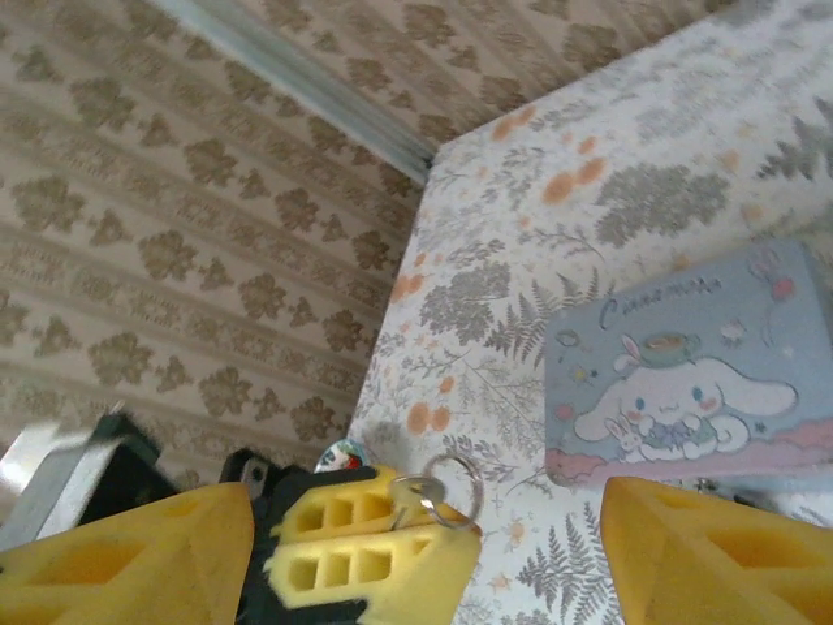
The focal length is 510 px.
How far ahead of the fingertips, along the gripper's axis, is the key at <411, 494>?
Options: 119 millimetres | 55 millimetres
55 millimetres
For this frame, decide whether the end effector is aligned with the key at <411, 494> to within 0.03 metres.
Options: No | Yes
No
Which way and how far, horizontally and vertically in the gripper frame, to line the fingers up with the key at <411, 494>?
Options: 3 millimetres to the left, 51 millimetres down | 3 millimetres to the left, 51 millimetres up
3 millimetres to the left, 51 millimetres down
